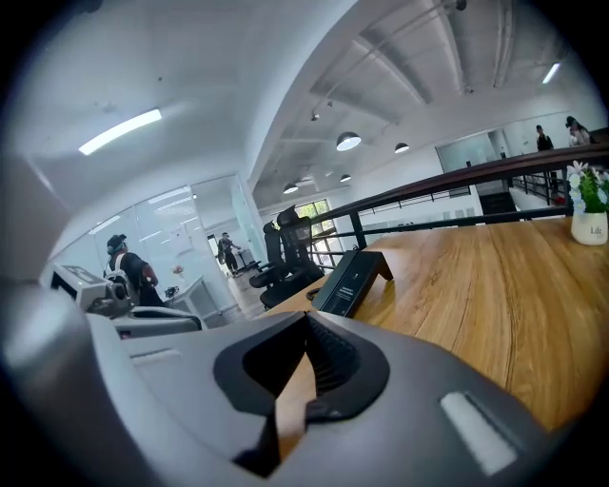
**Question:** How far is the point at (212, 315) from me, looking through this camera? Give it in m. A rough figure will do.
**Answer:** 2.2

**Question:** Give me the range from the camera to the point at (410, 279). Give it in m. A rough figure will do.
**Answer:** 0.3

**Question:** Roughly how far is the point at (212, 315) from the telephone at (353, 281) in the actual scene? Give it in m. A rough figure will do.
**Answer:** 2.9

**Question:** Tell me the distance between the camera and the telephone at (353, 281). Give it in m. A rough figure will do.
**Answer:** 0.3

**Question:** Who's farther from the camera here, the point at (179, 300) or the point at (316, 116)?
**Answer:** point at (316, 116)

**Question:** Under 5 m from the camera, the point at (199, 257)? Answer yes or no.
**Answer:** yes

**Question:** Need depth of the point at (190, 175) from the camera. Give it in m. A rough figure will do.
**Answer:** 2.1

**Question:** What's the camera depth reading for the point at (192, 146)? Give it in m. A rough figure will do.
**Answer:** 2.0

